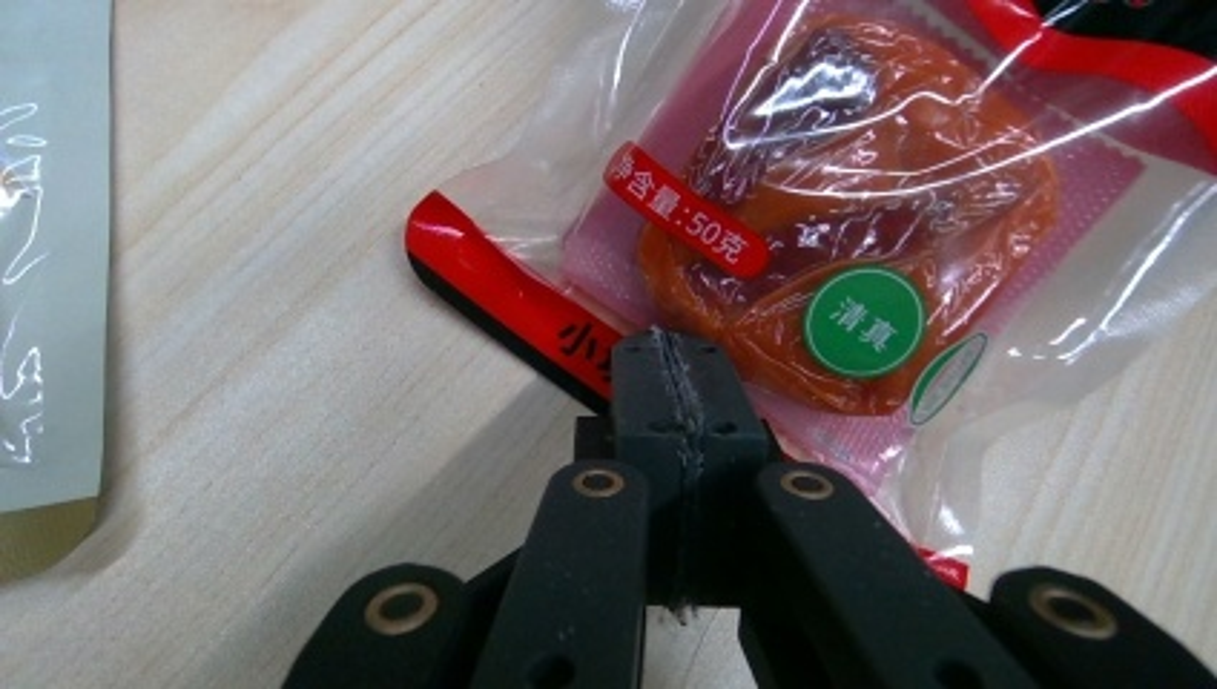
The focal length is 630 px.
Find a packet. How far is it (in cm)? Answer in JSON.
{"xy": [879, 190], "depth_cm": 8.1}
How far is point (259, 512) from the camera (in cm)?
10.0
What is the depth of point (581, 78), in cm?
13.4
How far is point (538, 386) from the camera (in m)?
0.114
